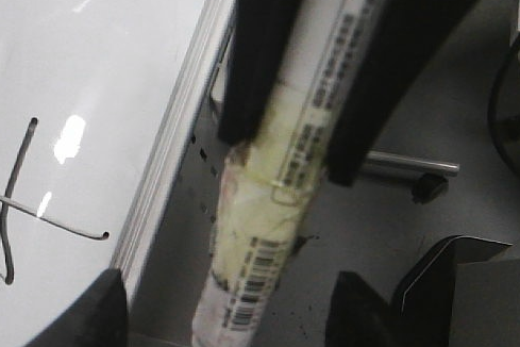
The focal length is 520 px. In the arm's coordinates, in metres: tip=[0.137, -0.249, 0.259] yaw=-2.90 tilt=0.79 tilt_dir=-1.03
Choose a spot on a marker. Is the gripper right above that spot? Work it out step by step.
Marker: at (277, 180)
Going straight down, the gripper lands at: (226, 307)
Error right in the image ≈ 0.018 m
Error up in the image ≈ 0.017 m
Image right, in the arm's axes = (cos(yaw), sin(yaw)) = (cos(-2.90), sin(-2.90)) = (-0.971, -0.239)
Image up, in the arm's axes = (-sin(yaw), cos(yaw)) = (0.239, -0.971)
Move = error right × image right + error up × image up = 0.018 × (-0.971, -0.239) + 0.017 × (0.239, -0.971) = (-0.013, -0.021) m
Goal = tip + move = (0.137, -0.249) + (-0.013, -0.021) = (0.124, -0.270) m
Length of the move = √((-0.013)² + (-0.021)²) = 0.025 m
Lined up (within 0.02 m)? 0.025 ≥ 0.02, so no
